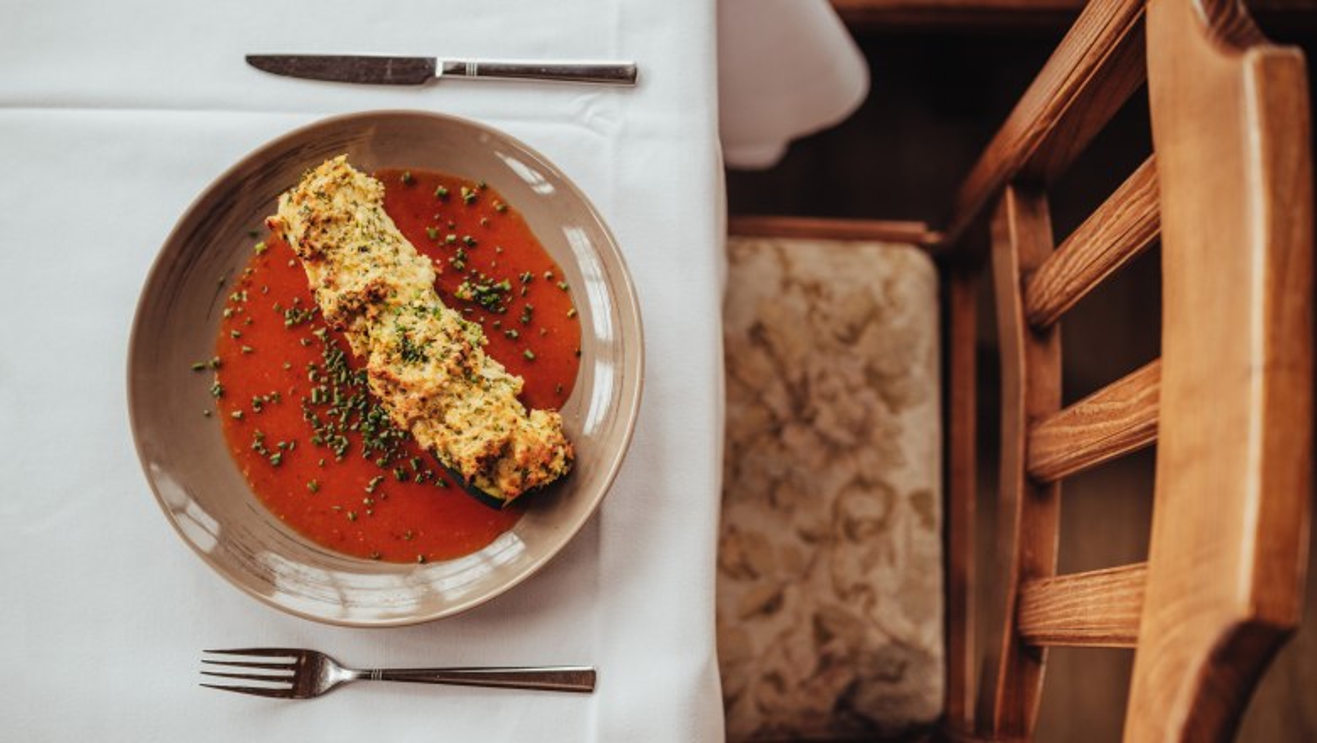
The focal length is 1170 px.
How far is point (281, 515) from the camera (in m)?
0.601
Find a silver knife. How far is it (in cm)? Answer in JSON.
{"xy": [429, 68], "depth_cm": 64.6}
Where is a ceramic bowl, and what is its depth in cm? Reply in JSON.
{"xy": [205, 451], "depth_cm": 60.6}
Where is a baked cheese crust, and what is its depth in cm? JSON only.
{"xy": [416, 336], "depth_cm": 58.5}
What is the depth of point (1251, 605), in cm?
44.2
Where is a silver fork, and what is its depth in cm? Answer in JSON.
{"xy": [333, 674], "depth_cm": 60.9}
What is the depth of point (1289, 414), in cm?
44.7
